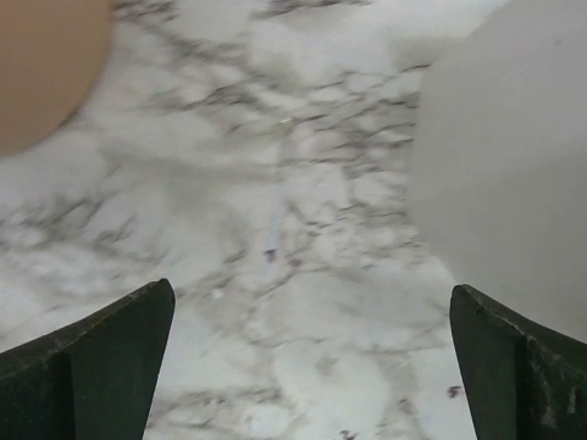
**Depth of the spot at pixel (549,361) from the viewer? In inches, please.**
3.2 inches

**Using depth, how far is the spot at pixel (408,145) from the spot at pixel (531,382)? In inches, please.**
9.0 inches

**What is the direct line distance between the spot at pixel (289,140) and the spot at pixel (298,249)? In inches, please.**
2.8 inches

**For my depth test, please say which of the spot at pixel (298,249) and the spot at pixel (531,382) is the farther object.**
the spot at pixel (298,249)

